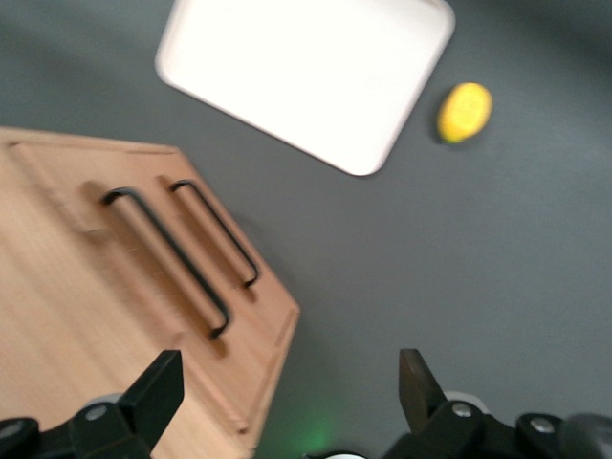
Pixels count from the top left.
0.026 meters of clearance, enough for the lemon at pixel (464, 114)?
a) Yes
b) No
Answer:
b
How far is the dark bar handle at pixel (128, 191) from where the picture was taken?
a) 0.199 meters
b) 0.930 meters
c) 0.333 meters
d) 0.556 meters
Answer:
c
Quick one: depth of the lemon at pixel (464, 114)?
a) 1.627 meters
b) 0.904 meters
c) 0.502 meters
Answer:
c
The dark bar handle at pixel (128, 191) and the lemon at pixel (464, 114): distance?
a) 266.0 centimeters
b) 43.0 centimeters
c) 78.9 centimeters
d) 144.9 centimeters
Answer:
b
